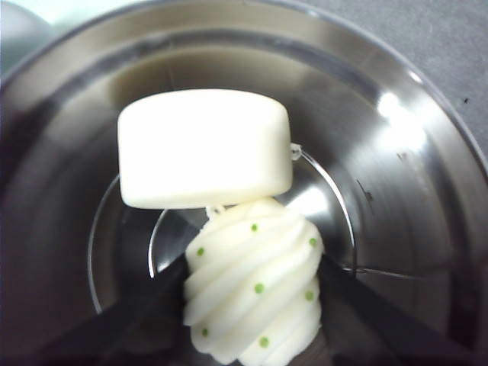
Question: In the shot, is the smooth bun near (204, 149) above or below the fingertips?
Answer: above

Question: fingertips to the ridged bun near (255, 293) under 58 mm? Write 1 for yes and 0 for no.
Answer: 1

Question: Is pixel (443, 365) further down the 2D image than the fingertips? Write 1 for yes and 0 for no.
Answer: 1

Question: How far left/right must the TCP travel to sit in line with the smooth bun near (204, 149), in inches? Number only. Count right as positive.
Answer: -0.6

